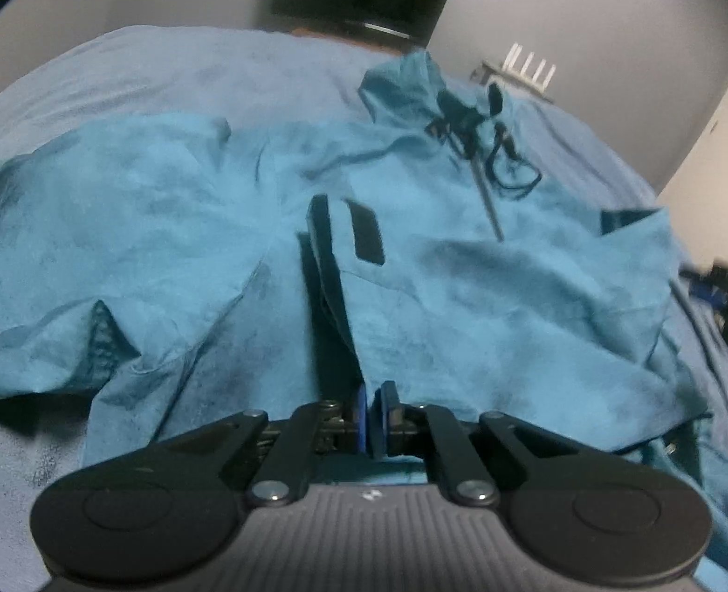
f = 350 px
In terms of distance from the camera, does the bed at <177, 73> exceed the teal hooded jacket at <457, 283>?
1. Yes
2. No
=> 1
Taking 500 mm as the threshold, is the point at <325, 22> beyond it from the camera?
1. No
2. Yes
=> 2
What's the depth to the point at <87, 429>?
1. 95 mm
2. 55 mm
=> 1
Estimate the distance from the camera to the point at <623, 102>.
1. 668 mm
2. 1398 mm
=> 2
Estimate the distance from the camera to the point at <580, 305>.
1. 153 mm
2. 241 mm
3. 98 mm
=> 2
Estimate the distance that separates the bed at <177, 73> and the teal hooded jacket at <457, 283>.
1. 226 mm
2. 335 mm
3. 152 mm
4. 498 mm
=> 4
